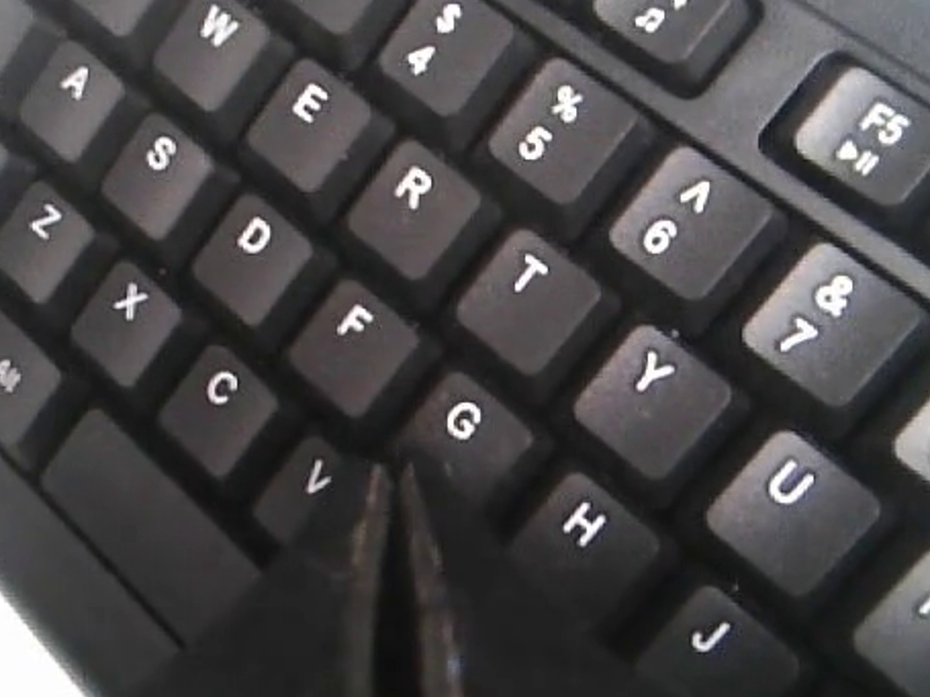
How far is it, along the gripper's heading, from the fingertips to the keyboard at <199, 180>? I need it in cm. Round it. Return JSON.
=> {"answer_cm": 4}
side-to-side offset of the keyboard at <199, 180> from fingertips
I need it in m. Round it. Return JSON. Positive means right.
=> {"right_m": -0.03}
